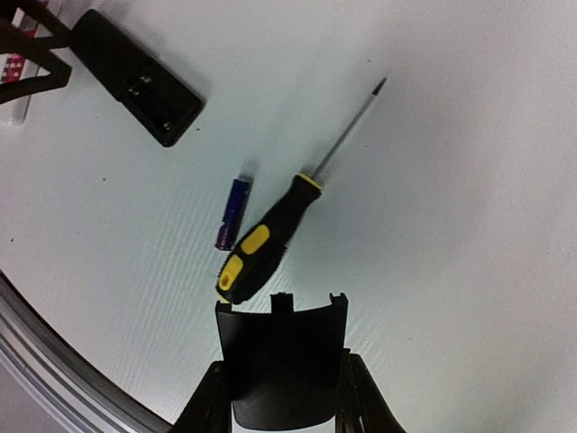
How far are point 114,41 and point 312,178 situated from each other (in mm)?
174

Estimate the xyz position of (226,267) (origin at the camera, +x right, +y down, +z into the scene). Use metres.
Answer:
(-0.031, 0.028, 0.168)

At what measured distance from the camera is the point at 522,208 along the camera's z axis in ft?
0.518

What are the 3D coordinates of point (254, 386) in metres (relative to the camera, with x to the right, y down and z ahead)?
(-0.007, 0.046, 0.076)

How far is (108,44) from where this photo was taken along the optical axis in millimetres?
178

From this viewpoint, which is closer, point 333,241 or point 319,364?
point 319,364

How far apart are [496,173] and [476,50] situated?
0.267 ft

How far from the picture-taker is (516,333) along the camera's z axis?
0.163 metres

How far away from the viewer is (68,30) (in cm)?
18.7

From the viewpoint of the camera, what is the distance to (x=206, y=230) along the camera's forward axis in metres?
0.191

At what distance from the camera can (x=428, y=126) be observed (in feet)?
0.539

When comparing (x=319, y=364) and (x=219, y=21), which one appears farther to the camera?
(x=219, y=21)

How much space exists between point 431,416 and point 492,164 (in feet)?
0.593

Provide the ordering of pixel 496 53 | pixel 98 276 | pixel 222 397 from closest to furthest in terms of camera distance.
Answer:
pixel 222 397 → pixel 496 53 → pixel 98 276

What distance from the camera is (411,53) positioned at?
0.162m

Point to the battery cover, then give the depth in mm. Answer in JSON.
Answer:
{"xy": [281, 362], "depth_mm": 83}

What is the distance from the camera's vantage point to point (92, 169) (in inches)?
7.95

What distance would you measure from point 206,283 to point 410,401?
0.165 metres

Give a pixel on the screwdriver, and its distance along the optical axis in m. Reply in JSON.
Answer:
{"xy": [266, 238], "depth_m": 0.163}
